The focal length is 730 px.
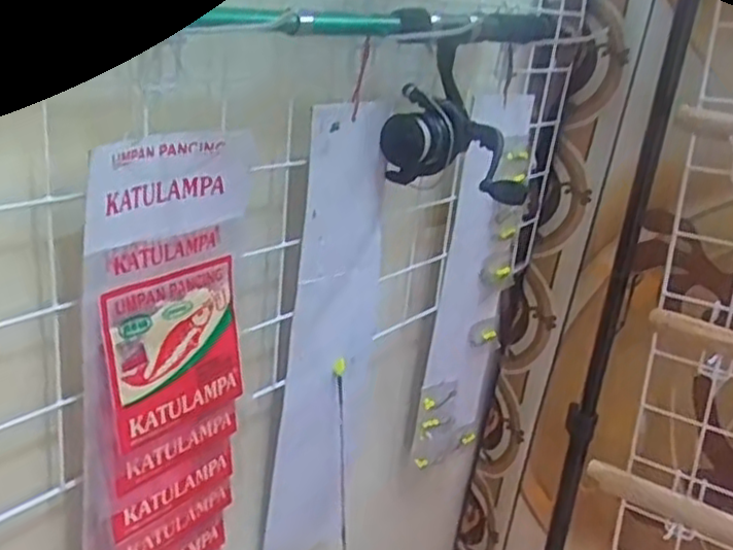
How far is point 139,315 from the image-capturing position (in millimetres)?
424

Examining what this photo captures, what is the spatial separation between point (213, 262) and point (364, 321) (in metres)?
0.192

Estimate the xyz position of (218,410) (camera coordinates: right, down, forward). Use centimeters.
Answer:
(-9.9, 9.1, 49.2)

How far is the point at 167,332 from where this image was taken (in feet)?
1.444

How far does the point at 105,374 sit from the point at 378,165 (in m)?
0.276

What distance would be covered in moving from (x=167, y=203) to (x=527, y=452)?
0.655 meters

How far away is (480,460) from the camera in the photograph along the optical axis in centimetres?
99.8

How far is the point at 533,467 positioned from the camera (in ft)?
3.068

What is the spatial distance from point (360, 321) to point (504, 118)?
255 mm

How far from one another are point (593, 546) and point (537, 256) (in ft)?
1.250

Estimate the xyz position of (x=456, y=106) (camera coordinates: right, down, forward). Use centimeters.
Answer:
(7.2, -13.5, 58.6)

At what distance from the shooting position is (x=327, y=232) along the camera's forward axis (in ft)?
1.815

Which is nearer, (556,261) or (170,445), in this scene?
(170,445)

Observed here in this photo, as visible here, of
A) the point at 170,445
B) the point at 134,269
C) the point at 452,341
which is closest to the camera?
the point at 134,269

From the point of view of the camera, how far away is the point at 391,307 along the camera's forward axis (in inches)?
28.70

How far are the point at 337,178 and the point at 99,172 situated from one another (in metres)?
0.202

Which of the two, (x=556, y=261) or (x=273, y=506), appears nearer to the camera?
(x=273, y=506)

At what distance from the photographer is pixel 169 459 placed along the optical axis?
1.533 feet

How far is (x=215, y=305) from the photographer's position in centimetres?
46.9

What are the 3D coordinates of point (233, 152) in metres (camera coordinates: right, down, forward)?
(-0.083, -0.076, 0.454)

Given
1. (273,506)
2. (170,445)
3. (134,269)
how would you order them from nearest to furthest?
1. (134,269)
2. (170,445)
3. (273,506)

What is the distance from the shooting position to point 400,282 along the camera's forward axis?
0.720m

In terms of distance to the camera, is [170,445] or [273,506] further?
[273,506]
